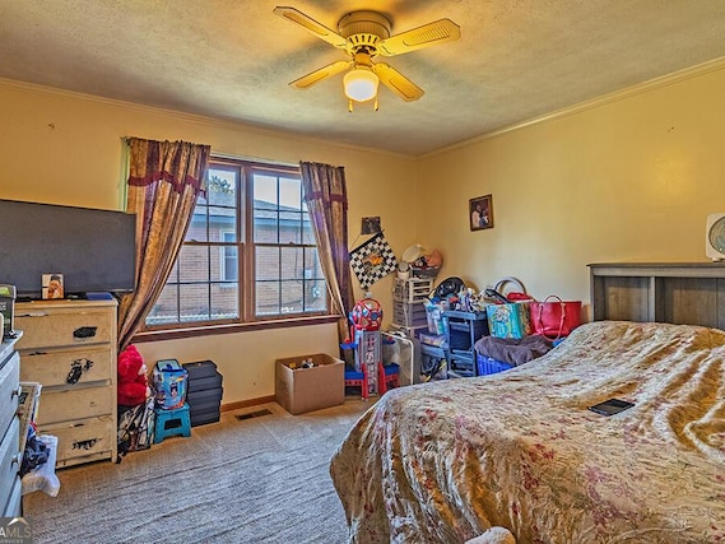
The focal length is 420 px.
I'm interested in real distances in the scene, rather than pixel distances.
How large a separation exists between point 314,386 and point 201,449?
1.02 m

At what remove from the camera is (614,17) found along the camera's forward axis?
2092 mm

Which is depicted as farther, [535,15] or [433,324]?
[433,324]

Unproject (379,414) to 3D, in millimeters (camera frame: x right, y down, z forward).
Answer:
(72, 623, 1848)

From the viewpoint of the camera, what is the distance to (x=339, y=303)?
4.16 metres

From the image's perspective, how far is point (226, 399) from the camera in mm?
3624

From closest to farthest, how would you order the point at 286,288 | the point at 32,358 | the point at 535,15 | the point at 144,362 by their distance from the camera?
the point at 535,15 → the point at 32,358 → the point at 144,362 → the point at 286,288

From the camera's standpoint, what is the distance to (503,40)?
229cm

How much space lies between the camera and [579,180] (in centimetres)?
331

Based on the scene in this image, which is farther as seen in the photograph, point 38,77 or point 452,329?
point 452,329

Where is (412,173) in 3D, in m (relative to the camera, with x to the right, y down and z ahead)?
(0.57, -1.12, 4.83)

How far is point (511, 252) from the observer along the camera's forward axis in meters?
3.84

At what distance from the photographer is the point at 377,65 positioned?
221cm

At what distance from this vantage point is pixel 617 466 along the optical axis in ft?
4.03

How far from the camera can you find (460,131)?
3.92m

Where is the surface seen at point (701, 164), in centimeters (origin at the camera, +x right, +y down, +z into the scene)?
(213, -67, 268)

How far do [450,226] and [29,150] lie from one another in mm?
3572

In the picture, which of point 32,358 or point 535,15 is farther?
point 32,358

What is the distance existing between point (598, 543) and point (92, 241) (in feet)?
10.3

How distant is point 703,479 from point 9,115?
4.00 m

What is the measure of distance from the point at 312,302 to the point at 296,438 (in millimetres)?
1474

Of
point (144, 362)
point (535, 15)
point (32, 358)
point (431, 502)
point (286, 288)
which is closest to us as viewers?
point (431, 502)

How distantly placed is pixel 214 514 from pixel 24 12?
2611mm
